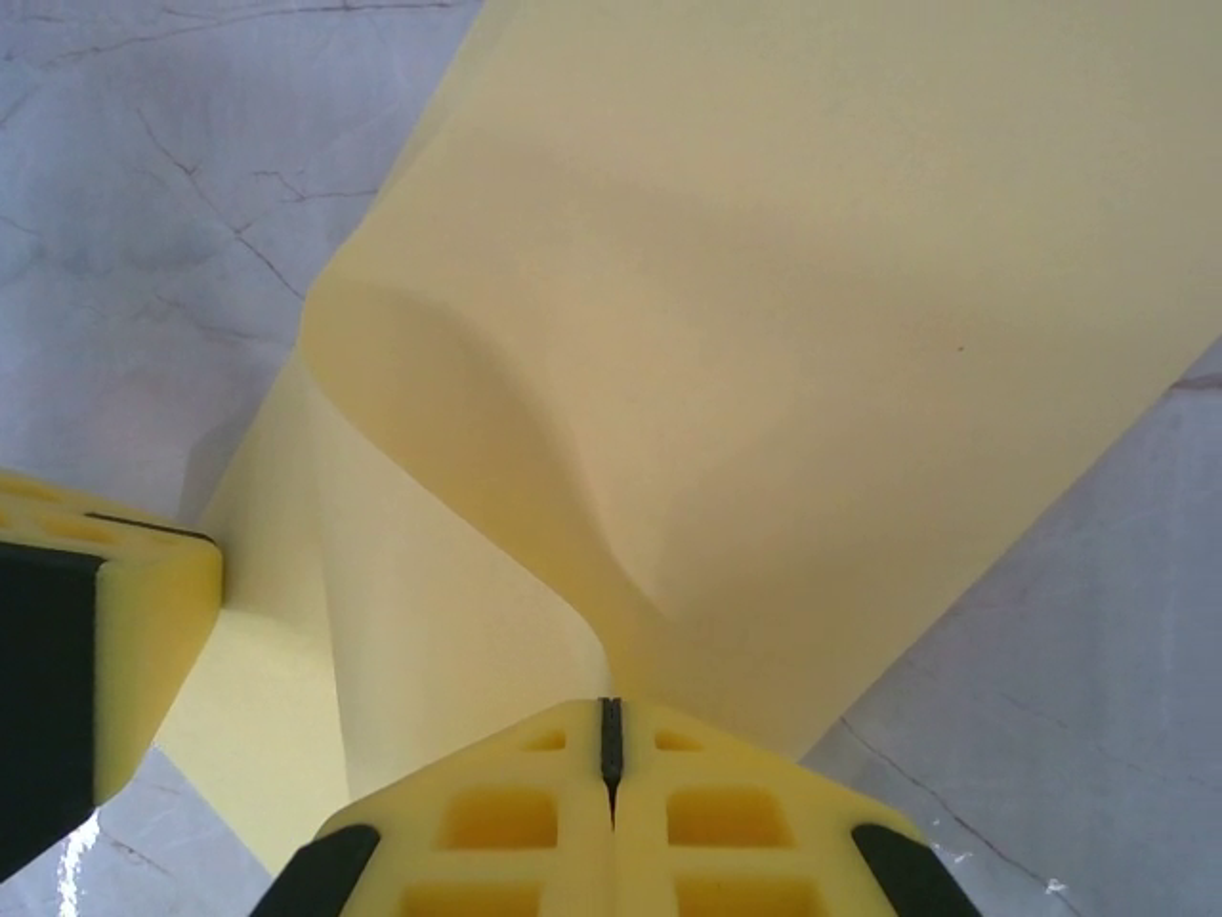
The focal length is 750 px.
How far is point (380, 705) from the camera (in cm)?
11.5
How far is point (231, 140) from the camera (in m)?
0.123
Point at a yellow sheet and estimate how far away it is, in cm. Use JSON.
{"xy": [732, 314], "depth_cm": 9.8}
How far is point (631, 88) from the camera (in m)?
0.100
